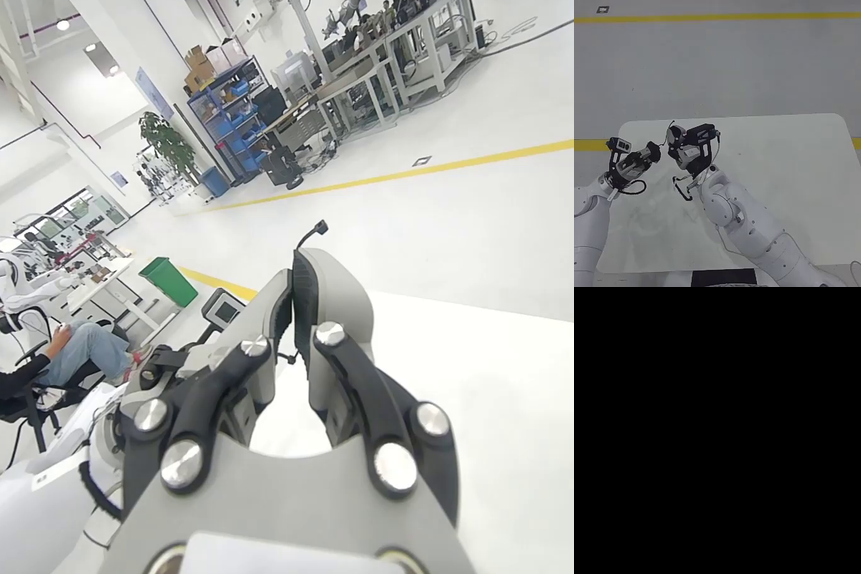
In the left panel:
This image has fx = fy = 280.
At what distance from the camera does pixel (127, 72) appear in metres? 4.71 metres
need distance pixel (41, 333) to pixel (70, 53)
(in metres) 6.14 metres
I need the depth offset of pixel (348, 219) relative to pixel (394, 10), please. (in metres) -0.63 metres
